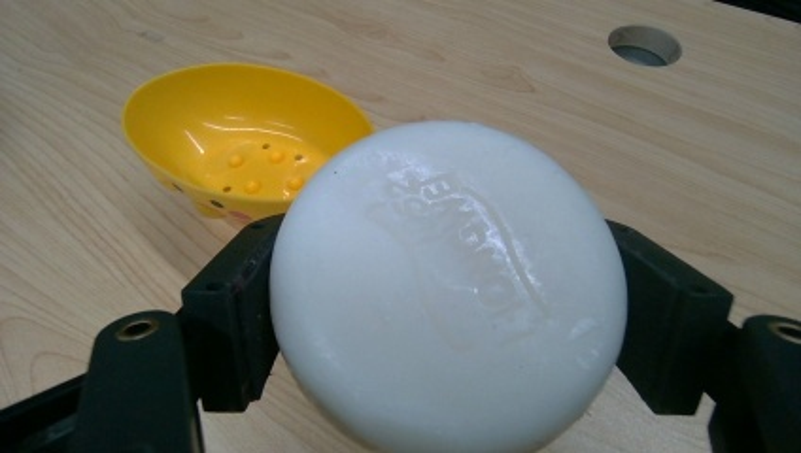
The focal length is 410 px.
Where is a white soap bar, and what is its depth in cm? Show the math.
Position in the image: (448, 280)
Opposite edges: (271, 285), (624, 285)
Apparent span = 624 - 271 = 353 px
Real span ≈ 6.3 cm
Depth = focal length * real span / apparent span = 410 * 6.3 / 353 = 7.3 cm
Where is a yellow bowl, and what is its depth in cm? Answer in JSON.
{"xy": [235, 127], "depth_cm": 21.7}
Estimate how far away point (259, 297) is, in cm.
7.5
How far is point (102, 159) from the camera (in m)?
0.249
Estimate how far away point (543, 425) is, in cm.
6.4
